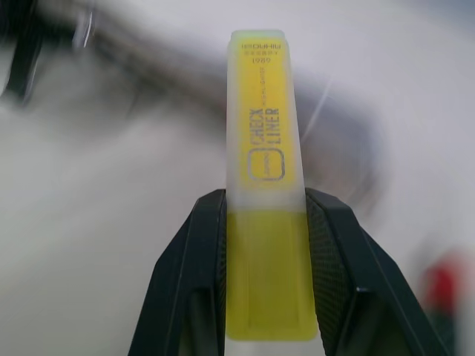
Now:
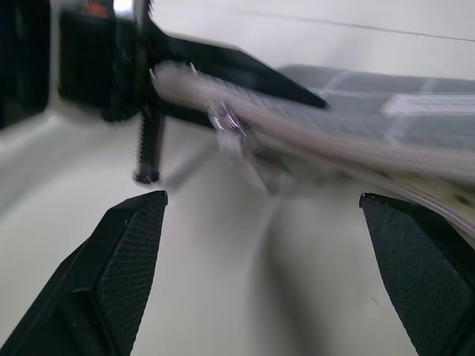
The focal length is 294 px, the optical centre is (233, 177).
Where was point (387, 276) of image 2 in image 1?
on the gripper
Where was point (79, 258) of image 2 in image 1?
on the gripper
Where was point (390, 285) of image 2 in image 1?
on the gripper
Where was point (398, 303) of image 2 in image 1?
on the gripper
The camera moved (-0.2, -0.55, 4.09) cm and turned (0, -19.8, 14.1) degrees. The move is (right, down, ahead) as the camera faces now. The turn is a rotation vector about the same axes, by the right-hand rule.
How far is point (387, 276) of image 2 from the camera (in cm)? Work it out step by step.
In image 1: it moves with the camera, so can't triangulate
Depth by eye ≈ 8.4 cm
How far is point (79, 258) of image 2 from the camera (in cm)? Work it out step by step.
In image 1: it moves with the camera, so can't triangulate
Depth by eye ≈ 6.2 cm
